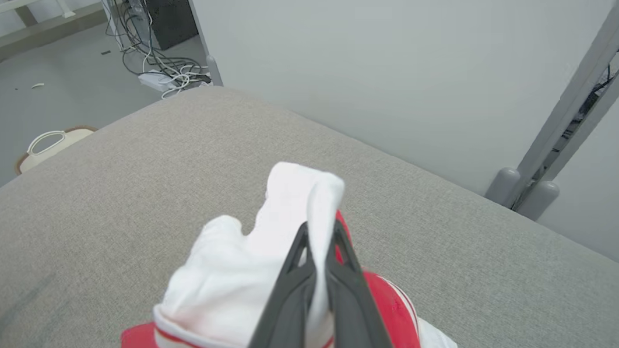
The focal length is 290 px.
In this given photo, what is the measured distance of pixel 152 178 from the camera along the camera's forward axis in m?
0.387

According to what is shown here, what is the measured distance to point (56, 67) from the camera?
1590 millimetres

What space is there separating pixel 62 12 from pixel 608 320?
8.973 ft

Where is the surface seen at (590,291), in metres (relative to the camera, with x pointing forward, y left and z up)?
(0.251, -0.270, -0.112)

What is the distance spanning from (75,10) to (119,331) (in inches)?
97.63

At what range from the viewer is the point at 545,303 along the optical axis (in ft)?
0.790

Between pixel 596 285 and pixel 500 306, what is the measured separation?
114mm

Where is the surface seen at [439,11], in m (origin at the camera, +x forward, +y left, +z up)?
(0.494, -0.217, 0.269)

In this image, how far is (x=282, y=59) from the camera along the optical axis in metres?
0.804

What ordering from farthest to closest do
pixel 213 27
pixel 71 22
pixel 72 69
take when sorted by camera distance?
pixel 71 22 → pixel 72 69 → pixel 213 27

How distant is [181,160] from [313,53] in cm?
45.1

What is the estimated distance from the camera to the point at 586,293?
250 mm

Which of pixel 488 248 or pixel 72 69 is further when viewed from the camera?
pixel 72 69

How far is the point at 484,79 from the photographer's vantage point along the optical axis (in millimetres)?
501

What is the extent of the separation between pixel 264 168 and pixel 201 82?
1199mm

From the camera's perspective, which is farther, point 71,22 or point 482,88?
point 71,22

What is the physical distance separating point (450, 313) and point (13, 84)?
83.23 inches

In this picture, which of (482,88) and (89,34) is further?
(89,34)

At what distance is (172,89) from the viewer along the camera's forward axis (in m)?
1.384

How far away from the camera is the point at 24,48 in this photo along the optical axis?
68.72 inches

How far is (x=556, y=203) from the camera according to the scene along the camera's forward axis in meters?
0.533

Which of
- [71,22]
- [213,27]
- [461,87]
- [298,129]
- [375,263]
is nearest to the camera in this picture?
[375,263]

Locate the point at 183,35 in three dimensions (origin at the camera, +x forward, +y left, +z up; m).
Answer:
(1.751, 0.727, 0.796)
